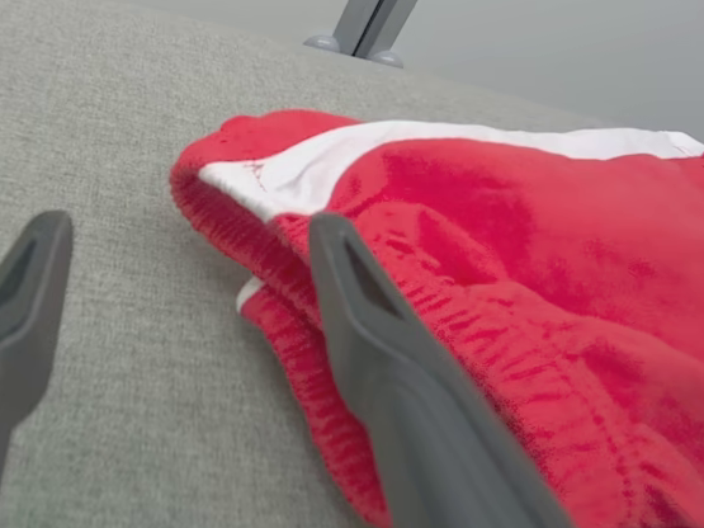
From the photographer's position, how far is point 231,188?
14.5 cm

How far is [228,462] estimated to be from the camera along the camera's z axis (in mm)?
141

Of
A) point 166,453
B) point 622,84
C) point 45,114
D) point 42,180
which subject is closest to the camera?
point 166,453

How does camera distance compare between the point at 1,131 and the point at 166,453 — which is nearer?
the point at 166,453

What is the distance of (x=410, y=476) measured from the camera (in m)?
0.073

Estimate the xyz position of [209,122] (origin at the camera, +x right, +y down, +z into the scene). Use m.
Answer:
(-0.052, -0.053, 0.223)

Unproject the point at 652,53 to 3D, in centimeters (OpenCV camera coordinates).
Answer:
(30.5, -21.8, 69.1)

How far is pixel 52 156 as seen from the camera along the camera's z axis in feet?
0.584

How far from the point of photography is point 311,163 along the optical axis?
16.0cm

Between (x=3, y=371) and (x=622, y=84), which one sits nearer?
(x=3, y=371)

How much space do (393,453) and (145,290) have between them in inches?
4.06

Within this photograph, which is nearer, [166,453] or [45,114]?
[166,453]

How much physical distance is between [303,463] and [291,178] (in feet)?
0.220

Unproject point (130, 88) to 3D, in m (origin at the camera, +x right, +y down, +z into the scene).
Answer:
(-0.083, -0.067, 0.220)

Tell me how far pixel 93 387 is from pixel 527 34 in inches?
24.52

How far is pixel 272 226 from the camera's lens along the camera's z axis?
0.468ft

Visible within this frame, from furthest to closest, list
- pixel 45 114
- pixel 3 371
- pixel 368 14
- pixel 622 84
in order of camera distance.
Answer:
1. pixel 622 84
2. pixel 368 14
3. pixel 45 114
4. pixel 3 371

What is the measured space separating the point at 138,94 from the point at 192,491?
0.489ft

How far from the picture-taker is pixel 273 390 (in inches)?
6.23

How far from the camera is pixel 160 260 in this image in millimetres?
169

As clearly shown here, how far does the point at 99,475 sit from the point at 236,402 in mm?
37

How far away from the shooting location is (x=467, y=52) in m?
0.658

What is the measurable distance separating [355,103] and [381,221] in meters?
0.137
